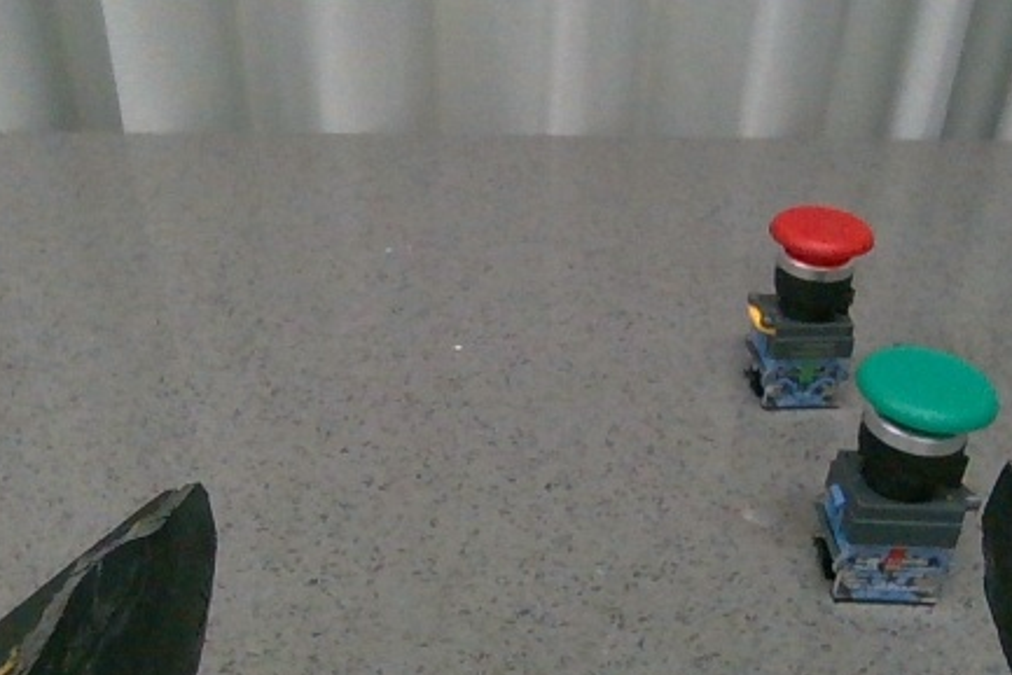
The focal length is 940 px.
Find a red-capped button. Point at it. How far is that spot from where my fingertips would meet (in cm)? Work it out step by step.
Where the fingertips would meet: pixel (578, 507), depth ≈ 10.2 cm
Red-capped button: pixel (816, 237), depth ≈ 34.4 cm
Forward = object depth - fingertip depth = 34.4 - 10.2 = 24.2 cm
Right of the fingertips ≈ 10.9 cm
Down from the fingertips ≈ -4.9 cm
Straight-line distance = sqrt(forward^2 + right^2 + down^2) = sqrt(24.2^2 + 10.9^2 + (-4.9)^2) = 27.0 cm
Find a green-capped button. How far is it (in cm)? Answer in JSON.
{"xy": [931, 391], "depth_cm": 26.1}
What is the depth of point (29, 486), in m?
0.330
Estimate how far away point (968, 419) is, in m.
0.253
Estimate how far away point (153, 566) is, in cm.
8.3
